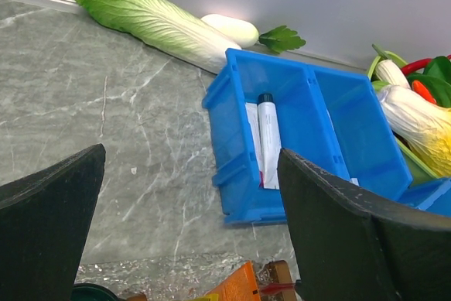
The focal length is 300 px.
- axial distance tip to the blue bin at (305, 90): 26.8 cm.
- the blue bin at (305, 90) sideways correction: Right by 17.1 cm.
